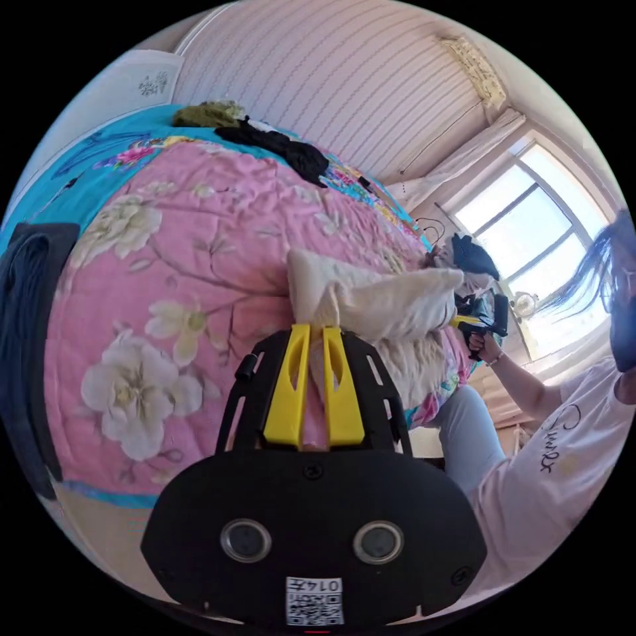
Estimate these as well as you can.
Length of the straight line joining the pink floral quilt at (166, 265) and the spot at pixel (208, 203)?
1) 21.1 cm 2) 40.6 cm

1

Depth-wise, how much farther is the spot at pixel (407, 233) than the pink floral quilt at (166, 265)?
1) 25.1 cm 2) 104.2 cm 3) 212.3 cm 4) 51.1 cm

2

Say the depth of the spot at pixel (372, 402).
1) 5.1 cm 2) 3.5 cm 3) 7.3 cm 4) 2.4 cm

3

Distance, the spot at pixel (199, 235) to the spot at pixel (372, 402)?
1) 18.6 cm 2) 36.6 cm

2

